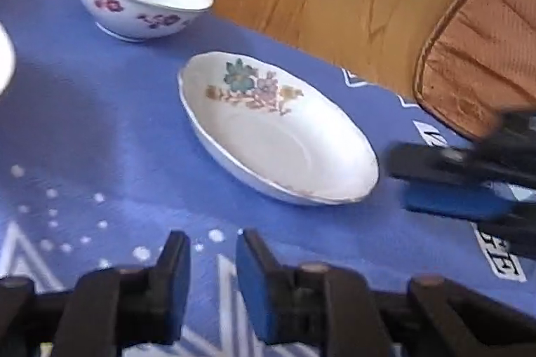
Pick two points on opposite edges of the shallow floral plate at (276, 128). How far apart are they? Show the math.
True size ≈ 11.4 cm
Edges: (184, 65), (363, 199)
Size in pixels = sqrt((363 - 184)^2 + (199 - 65)^2) = 224 px
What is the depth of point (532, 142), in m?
0.181
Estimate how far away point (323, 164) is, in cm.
27.9
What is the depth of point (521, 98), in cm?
50.7
